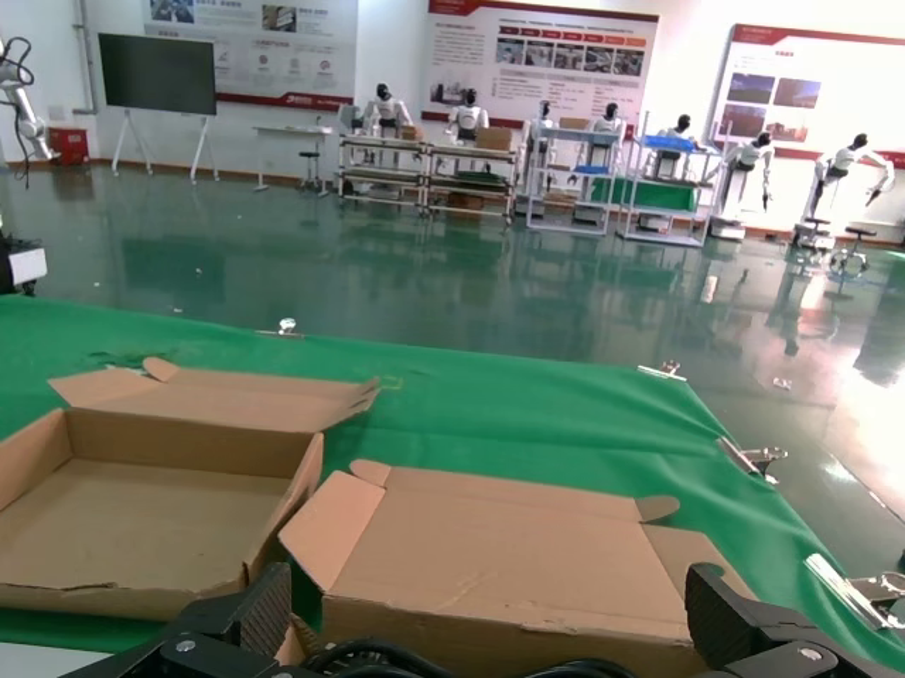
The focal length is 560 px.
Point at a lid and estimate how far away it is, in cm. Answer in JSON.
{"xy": [228, 399], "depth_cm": 63.6}
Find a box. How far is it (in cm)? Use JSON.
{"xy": [149, 495], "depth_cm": 47.8}
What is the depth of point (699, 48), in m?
6.294
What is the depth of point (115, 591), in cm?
32.6
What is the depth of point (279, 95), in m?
6.711
